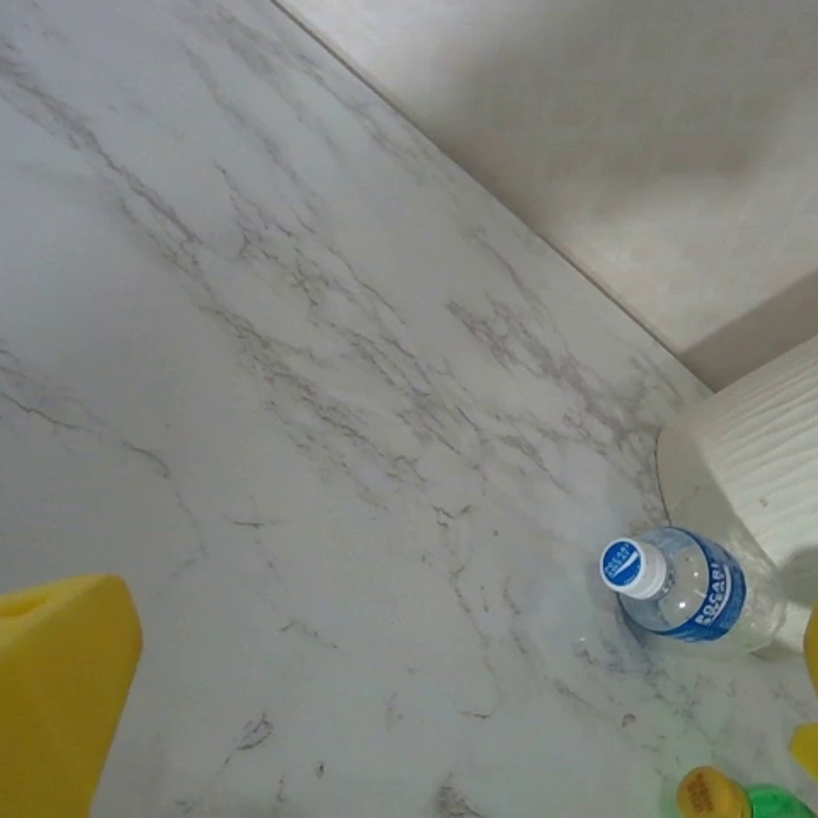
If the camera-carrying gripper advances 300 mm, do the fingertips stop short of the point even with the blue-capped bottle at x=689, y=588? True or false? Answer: False
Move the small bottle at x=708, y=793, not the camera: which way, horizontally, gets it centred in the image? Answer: Left
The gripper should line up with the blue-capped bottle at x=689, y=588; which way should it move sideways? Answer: Right
